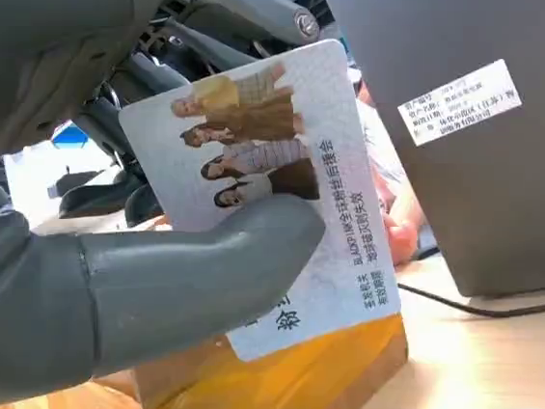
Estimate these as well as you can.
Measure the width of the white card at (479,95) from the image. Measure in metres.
In reality, the white card at (479,95) is 0.030 m wide.
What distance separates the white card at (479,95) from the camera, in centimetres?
The white card at (479,95) is at a depth of 25.2 cm.
